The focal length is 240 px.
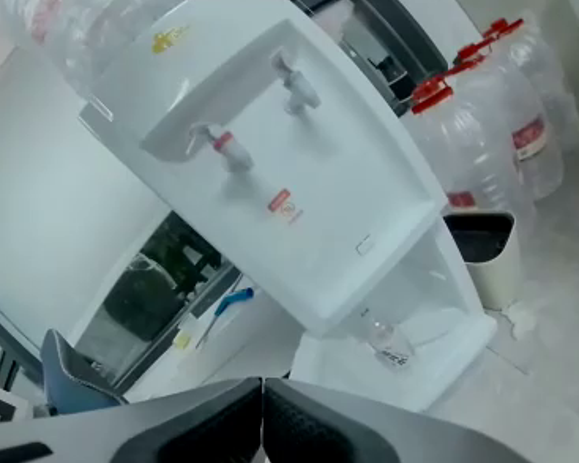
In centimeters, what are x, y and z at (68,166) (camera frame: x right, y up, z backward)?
(-92.4, 31.0, -77.1)

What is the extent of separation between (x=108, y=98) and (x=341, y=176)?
30.8 centimetres

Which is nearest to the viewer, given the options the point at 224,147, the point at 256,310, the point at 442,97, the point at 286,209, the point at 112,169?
the point at 224,147

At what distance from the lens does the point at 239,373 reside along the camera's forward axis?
26.90 inches

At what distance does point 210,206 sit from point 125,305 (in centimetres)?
136.9

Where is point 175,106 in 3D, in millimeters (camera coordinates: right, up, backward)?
(-123, 142, -238)

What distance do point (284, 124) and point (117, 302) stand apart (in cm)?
145.9

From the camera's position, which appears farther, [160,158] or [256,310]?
[256,310]

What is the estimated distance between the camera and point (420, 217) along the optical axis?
1.100ft

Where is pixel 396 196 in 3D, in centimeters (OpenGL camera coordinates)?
(16.3, 5.5, -35.2)

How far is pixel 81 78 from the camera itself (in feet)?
0.889

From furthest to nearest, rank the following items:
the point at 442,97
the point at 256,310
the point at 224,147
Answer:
the point at 256,310 → the point at 442,97 → the point at 224,147

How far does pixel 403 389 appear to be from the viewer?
43.8 cm

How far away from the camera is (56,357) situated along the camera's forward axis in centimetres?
45.8

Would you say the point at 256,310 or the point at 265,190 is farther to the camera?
the point at 256,310

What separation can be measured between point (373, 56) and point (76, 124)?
5.138 feet

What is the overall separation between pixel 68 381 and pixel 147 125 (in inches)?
27.68

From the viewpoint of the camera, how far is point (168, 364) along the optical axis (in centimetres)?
75.7

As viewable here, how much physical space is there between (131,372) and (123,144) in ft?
4.099

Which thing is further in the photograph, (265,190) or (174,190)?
(265,190)

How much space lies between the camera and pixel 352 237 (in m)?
0.345

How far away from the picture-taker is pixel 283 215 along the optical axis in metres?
0.316

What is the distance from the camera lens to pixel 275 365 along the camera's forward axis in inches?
27.86
